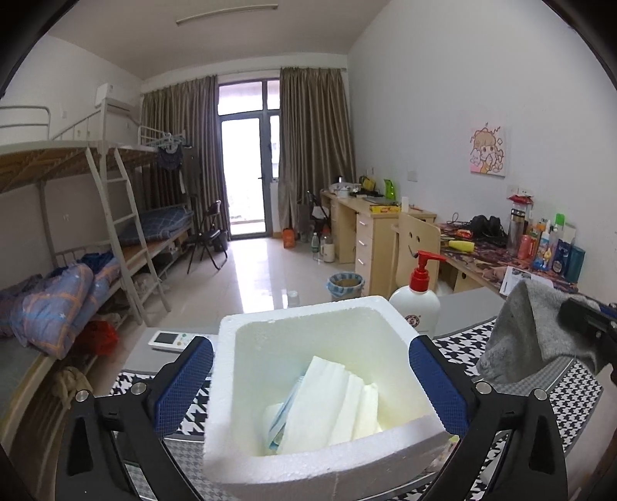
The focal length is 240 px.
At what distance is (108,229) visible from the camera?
3.825ft

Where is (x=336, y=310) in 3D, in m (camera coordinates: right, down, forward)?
(0.027, 0.043, 0.245)

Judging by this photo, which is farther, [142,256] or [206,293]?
[206,293]

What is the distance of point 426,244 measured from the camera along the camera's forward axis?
0.917 meters

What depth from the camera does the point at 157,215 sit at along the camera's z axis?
9.044ft

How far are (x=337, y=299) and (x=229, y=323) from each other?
4.796ft

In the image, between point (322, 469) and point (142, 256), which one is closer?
point (322, 469)

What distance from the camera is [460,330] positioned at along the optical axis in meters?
0.420

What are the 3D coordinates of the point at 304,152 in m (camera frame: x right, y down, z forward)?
(-0.080, -1.710, 3.206)

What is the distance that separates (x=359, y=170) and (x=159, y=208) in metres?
3.047

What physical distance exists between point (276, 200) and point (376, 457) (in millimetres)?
3714

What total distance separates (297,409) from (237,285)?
2162 mm

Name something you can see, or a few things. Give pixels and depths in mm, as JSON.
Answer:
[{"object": "folded white cloth", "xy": [328, 405], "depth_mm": 209}, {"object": "white remote", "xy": [170, 340], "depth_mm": 397}, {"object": "foam box", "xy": [309, 459], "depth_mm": 99}, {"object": "white pump bottle", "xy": [417, 301], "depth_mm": 298}]

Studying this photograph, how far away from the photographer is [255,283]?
2.294 m

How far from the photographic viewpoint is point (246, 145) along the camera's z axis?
127.26 inches

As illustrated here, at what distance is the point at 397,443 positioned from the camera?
102mm

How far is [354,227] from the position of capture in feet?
8.101

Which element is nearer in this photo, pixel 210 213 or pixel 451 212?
pixel 451 212
